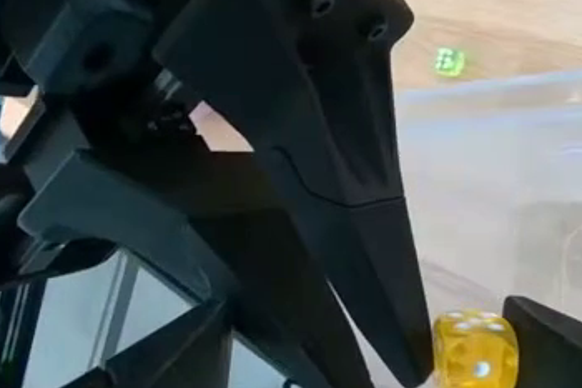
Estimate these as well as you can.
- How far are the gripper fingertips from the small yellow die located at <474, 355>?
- 2.0 centimeters
